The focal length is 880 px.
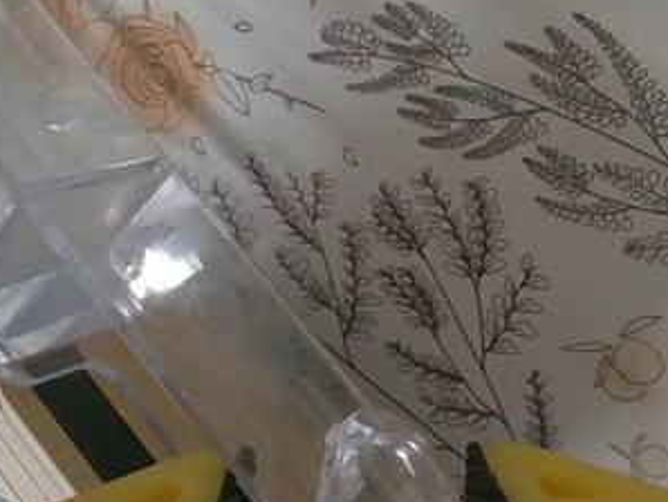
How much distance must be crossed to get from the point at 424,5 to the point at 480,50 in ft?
0.046

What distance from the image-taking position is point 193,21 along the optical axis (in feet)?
0.620

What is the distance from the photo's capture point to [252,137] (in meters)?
0.191

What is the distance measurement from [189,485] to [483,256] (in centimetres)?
10.3

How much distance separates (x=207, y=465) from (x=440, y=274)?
0.100 meters

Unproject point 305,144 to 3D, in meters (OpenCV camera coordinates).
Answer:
(-0.006, -0.023, 0.186)

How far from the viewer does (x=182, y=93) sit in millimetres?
196

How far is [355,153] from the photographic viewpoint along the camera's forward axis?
181 millimetres

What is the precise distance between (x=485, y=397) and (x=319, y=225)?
50 millimetres

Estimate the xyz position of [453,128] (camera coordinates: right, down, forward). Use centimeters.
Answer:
(2.3, -2.4, 17.0)

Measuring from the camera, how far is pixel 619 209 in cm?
16.0

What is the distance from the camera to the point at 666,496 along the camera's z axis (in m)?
0.079

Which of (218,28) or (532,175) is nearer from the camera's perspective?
(532,175)

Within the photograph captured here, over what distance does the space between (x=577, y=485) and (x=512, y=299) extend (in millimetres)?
95

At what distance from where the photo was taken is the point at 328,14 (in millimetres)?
174

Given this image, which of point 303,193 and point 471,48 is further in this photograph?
point 303,193

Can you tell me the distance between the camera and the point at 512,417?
0.601 ft

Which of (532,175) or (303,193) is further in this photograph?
(303,193)

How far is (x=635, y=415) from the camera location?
0.171m

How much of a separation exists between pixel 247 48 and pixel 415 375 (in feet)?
0.258

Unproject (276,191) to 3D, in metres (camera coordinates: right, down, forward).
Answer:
(-0.012, -0.013, 0.192)
